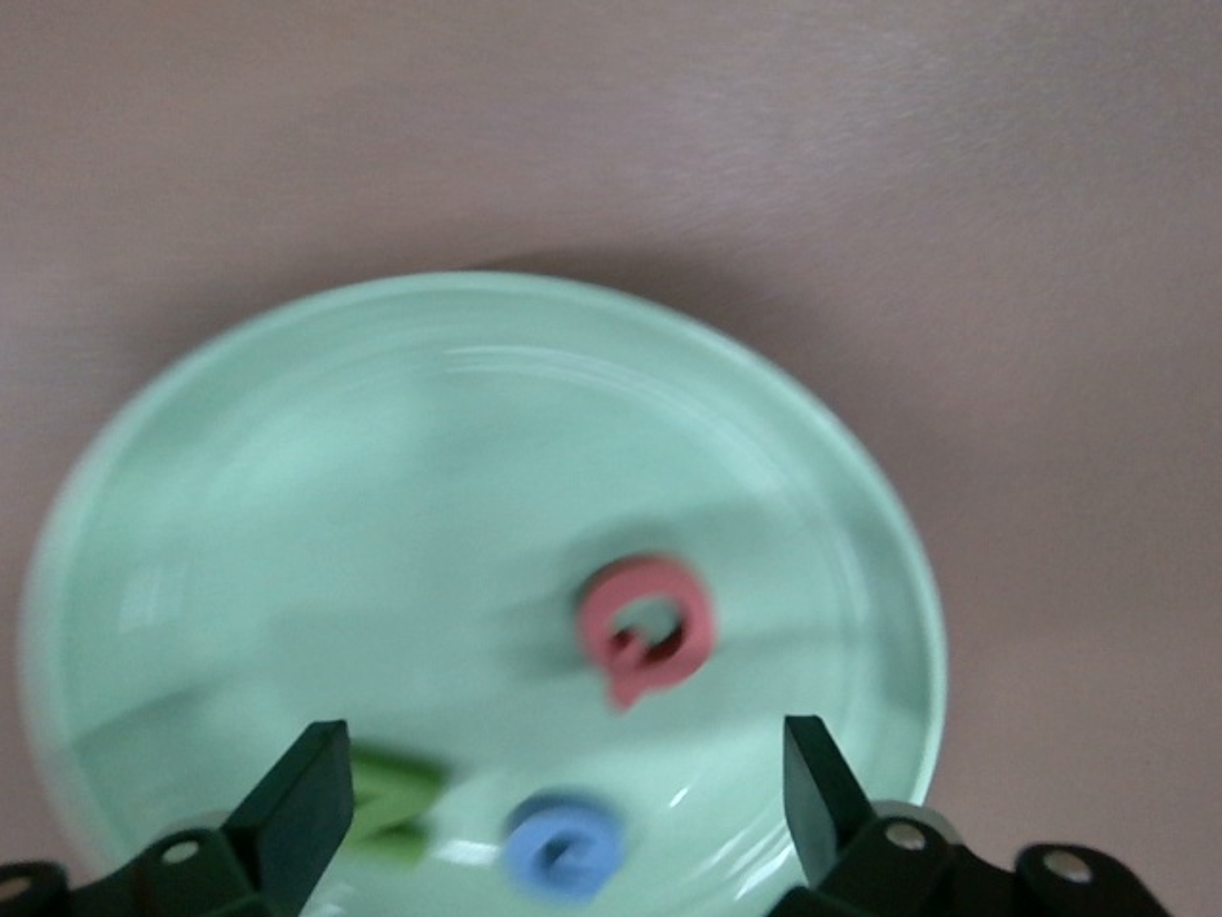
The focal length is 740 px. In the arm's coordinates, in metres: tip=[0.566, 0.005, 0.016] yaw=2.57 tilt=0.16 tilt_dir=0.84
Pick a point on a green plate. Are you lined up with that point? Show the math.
Green plate: pixel (350, 516)
Going straight down, the gripper lands at: (573, 677)
Gap right in the picture ≈ -0.050 m
Gap up in the picture ≈ 0.044 m
Picture right, in the arm's axes = (cos(yaw), sin(yaw)) = (cos(2.57), sin(2.57)) = (-0.841, 0.541)
Picture up, in the arm's axes = (-sin(yaw), cos(yaw)) = (-0.541, -0.841)
Move = gap right * picture right + gap up * picture up = -0.050 * (-0.841, 0.541) + 0.044 * (-0.541, -0.841) = (0.018, -0.064) m
New position = tip + move = (0.566, 0.005) + (0.018, -0.064) = (0.584, -0.059) m
Distance to move = sqrt(0.018^2 + (-0.064)^2) = 0.066 m
Lined up (within 0.02 m)? 0.066 >= 0.02, so no
